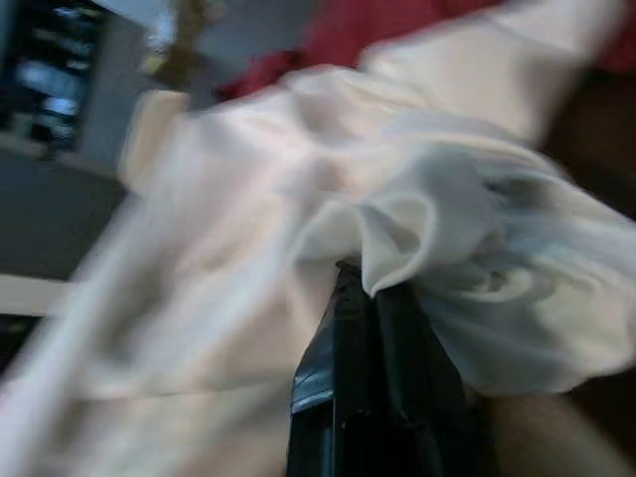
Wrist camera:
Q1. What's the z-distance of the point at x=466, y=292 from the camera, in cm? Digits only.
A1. 9.1

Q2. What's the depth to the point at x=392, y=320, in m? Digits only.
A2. 0.073

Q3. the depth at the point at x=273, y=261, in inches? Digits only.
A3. 4.1

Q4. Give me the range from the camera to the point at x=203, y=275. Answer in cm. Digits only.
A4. 13.6

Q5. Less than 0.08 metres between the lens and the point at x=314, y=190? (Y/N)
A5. N

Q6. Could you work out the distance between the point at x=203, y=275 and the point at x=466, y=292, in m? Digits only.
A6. 0.086

